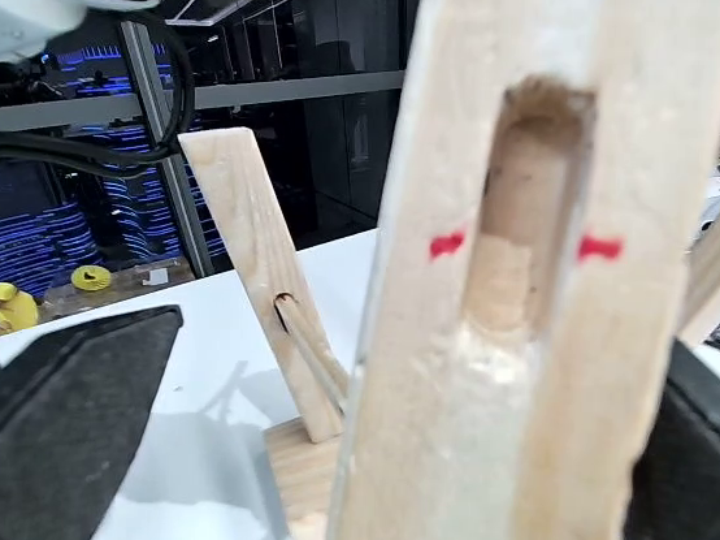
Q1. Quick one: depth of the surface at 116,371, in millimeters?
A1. 70

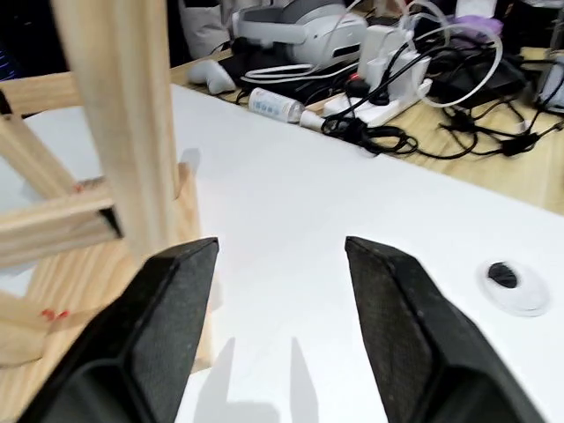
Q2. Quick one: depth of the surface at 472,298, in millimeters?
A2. 232

